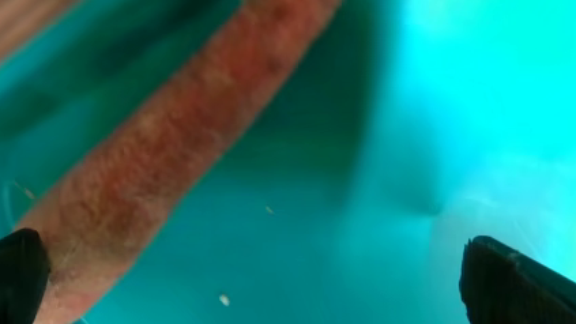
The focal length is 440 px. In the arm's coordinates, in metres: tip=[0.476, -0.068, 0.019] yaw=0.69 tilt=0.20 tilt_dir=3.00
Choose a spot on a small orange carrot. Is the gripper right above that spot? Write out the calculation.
Small orange carrot: pixel (187, 109)
Going straight down, the gripper lands at: (263, 201)
Error right in the picture: about -0.015 m
Error up in the picture: about 0.028 m
Picture right, in the arm's axes = (cos(yaw), sin(yaw)) = (cos(0.69), sin(0.69)) = (0.771, 0.637)
Picture up, in the arm's axes = (-sin(yaw), cos(yaw)) = (-0.637, 0.771)
Move = error right * picture right + error up * picture up = -0.015 * (0.771, 0.637) + 0.028 * (-0.637, 0.771) = (-0.029, 0.012) m
Target = tip + move = (0.476, -0.068) + (-0.029, 0.012) = (0.447, -0.056) m
Length of the move = sqrt((-0.029)^2 + 0.012^2) = 0.031 m
Lined up (within 0.02 m)? 0.031 >= 0.02, so no
